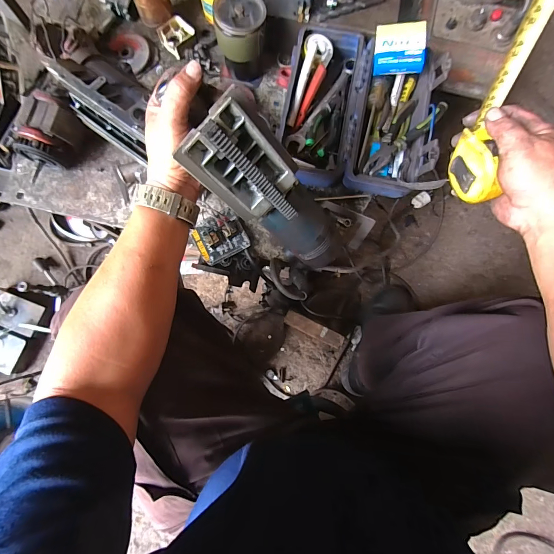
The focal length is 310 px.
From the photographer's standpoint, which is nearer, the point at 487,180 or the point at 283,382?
the point at 487,180

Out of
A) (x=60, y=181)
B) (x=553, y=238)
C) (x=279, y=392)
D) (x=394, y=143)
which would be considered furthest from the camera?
(x=279, y=392)

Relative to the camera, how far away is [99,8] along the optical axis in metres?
0.616

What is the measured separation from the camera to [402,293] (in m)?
0.799

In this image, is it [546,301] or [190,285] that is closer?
[546,301]

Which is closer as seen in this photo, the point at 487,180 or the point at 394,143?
the point at 487,180

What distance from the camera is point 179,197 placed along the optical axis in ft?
1.103

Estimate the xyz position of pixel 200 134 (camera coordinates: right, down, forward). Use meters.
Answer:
(-0.073, -0.136, 0.295)

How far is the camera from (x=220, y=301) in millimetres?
838

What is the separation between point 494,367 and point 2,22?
3.504 ft

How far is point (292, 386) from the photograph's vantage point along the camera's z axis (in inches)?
31.70

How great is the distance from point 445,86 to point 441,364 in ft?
1.813

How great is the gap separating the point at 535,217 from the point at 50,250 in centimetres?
102.3

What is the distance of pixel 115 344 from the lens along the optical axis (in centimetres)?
29.0

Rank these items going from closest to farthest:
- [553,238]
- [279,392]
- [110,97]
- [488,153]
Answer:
1. [553,238]
2. [488,153]
3. [110,97]
4. [279,392]

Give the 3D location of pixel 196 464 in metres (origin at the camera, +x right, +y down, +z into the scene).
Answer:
(-0.100, 0.233, 0.384)

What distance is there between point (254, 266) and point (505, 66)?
0.402 m

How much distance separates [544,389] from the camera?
319 mm

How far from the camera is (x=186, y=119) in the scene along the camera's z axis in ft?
1.001

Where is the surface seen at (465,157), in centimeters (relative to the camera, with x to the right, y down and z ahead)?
(21.9, -13.8, 35.8)

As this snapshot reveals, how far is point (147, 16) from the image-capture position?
572 mm

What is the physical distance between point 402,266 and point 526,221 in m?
0.544

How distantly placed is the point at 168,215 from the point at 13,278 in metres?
0.774
